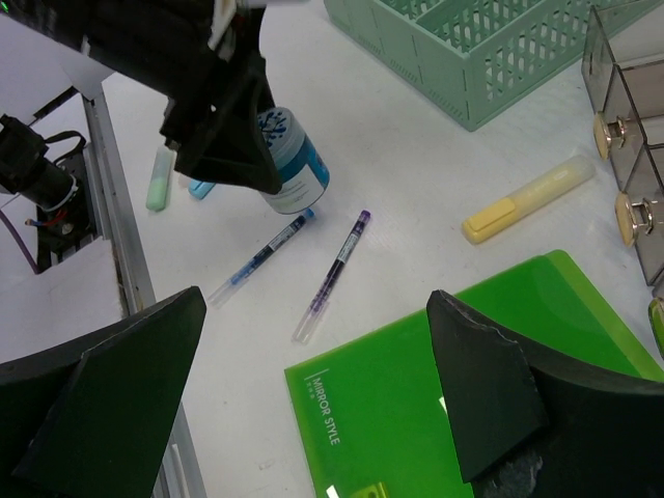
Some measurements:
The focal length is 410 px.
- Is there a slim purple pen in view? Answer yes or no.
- Yes.
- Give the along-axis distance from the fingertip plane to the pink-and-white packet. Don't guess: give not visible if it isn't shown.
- not visible
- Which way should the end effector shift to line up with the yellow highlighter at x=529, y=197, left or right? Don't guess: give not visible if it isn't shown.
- right
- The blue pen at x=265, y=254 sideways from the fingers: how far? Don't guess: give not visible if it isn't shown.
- Just about 6.5 cm left.
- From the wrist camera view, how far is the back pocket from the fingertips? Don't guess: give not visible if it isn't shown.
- not visible
